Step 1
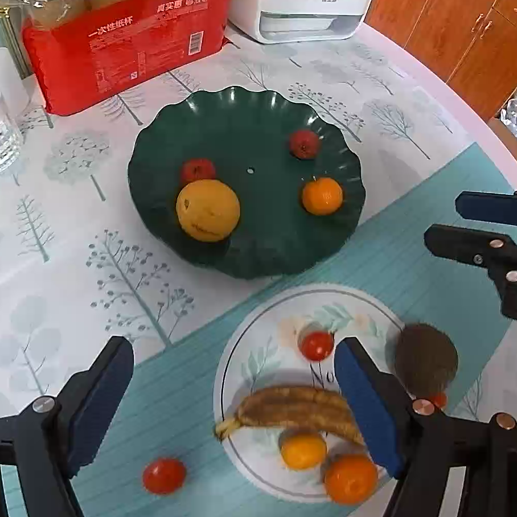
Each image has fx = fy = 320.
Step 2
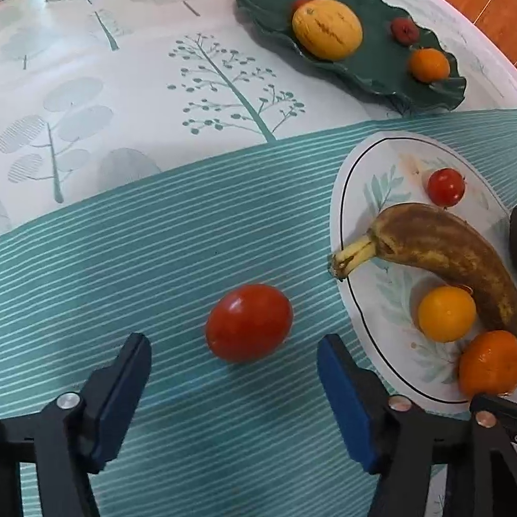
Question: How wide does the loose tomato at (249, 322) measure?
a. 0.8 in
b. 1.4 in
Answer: b

